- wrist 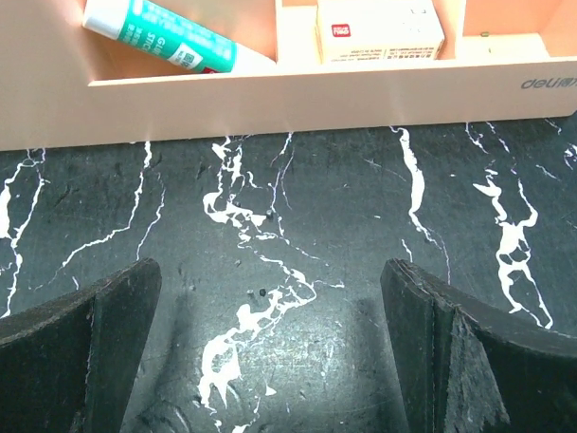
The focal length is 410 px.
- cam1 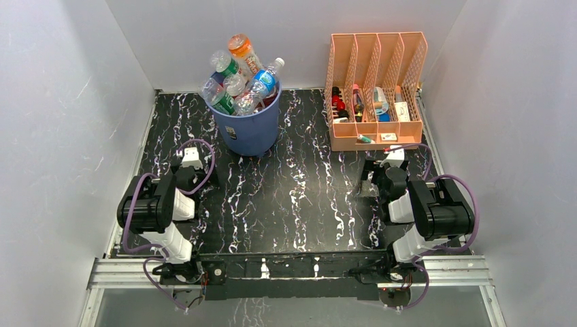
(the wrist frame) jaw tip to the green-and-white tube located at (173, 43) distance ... 0.099 meters
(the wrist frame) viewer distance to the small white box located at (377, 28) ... 0.189 meters
